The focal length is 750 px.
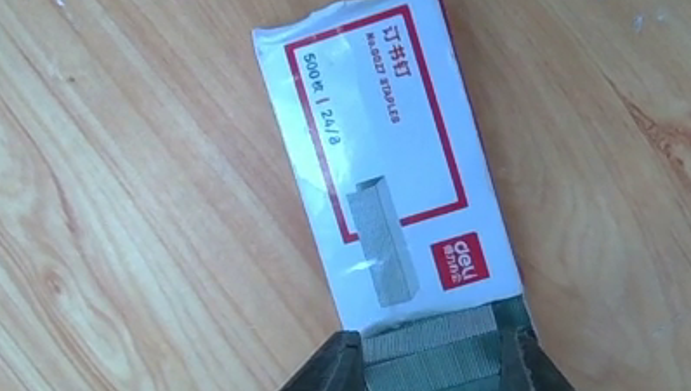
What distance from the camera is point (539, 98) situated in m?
0.159

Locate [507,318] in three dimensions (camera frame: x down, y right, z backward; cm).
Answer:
(2.6, 3.4, -15.2)

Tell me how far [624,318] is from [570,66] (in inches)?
2.19

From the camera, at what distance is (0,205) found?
0.181 meters

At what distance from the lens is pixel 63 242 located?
0.586ft

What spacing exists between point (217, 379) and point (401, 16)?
9.0cm

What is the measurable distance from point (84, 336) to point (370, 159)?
8.1 cm

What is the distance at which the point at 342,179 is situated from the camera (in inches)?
6.11

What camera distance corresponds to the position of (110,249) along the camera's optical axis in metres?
0.177

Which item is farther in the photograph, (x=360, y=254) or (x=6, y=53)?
(x=6, y=53)

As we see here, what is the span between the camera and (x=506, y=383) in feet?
0.360

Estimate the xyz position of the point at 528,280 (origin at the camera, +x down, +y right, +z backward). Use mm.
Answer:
(19, 40, -160)

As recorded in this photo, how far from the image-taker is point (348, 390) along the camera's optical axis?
0.114m

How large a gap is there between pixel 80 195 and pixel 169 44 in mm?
40

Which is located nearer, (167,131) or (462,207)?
(462,207)

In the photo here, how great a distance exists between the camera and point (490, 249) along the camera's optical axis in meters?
0.150

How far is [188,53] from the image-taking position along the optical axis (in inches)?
6.81

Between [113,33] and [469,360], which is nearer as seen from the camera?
[469,360]

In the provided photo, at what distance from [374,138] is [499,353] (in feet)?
0.165

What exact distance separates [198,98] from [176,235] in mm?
31

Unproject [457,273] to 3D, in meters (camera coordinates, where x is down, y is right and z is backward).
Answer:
(0.016, 0.023, -0.151)
